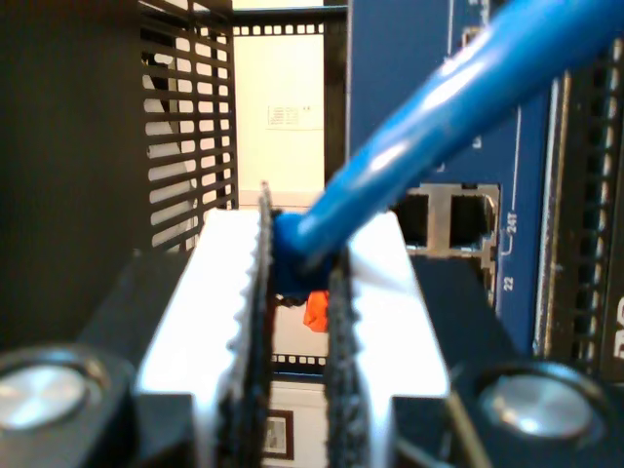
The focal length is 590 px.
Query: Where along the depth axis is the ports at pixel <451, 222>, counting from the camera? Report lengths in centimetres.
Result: ~14.4 cm
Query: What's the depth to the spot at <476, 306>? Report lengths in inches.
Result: ~3.2 in
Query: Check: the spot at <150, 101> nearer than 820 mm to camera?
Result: yes
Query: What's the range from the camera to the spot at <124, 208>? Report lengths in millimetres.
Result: ~354 mm
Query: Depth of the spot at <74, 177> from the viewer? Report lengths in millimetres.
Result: ~307 mm
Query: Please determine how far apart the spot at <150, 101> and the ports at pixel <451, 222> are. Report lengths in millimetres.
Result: ~286 mm
